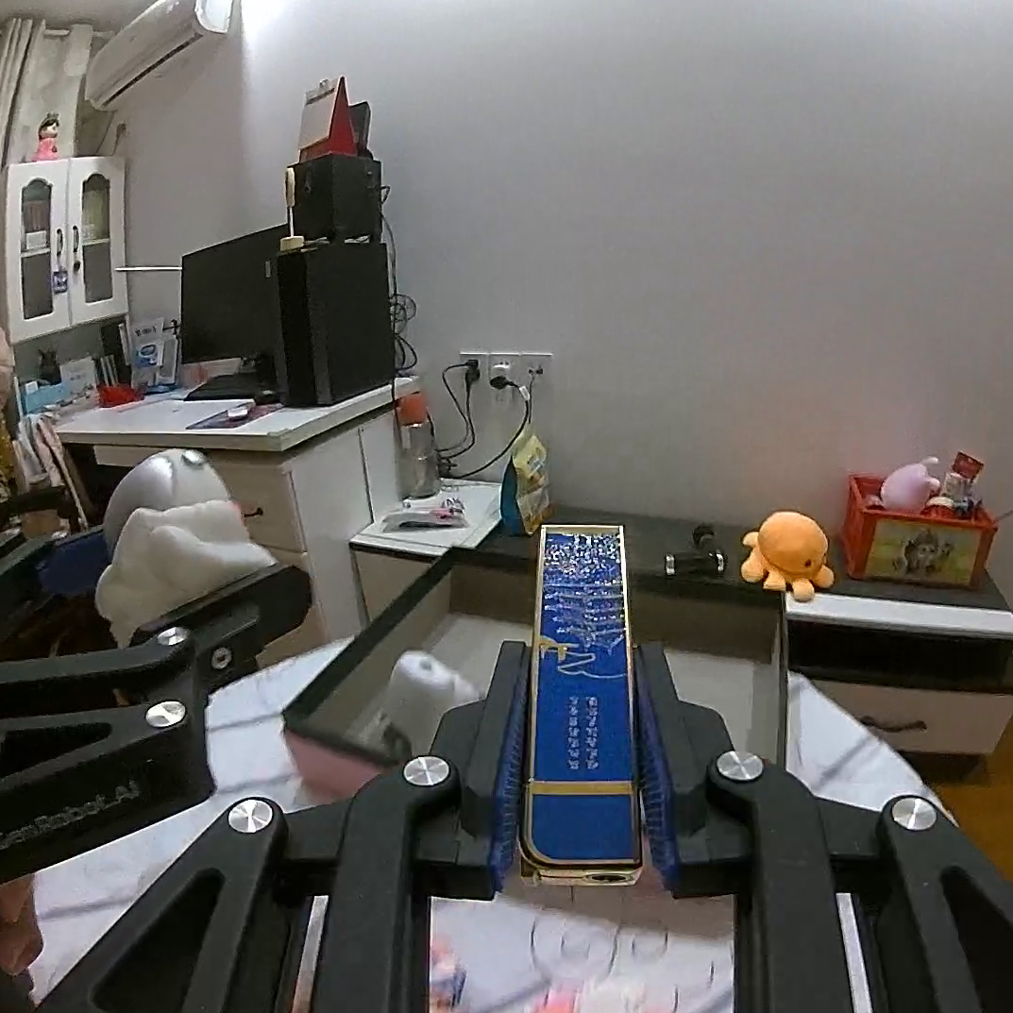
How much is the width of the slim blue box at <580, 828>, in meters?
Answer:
0.018 m
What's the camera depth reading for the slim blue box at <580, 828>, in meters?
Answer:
0.080 m
